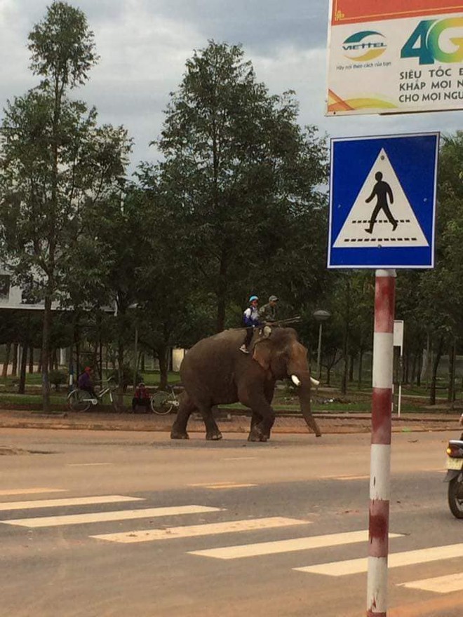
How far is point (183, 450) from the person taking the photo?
68.8 feet

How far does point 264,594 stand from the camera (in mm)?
8070

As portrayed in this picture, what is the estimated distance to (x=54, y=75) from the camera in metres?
32.5

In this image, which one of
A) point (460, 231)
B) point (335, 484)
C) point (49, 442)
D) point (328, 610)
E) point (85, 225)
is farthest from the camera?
point (460, 231)

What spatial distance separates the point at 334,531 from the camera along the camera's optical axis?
11219mm

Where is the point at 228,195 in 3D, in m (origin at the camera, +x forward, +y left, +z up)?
(33.53, 0.10, 3.42)

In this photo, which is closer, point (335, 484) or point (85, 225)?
point (335, 484)

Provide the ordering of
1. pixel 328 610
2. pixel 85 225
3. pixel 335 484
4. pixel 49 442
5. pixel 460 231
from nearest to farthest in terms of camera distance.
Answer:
pixel 328 610 → pixel 335 484 → pixel 49 442 → pixel 85 225 → pixel 460 231

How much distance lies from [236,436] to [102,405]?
1021 cm

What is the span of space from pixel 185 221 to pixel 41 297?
492 cm

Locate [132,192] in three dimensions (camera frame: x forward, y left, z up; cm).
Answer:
(3609, 323, 380)

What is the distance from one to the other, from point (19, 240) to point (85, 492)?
20.8 m

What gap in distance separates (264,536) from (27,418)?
67.6 ft

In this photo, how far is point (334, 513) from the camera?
41.2ft

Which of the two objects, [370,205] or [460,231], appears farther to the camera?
[460,231]

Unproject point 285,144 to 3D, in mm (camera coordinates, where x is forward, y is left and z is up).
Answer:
(33469, -1629, 4973)

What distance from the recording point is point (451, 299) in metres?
41.2

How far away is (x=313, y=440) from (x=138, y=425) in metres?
5.71

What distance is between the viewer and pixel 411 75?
570cm

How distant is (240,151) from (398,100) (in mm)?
28027

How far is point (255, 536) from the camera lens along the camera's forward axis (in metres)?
10.6

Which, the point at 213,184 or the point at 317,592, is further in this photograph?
the point at 213,184

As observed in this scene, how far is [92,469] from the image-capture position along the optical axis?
16328 millimetres
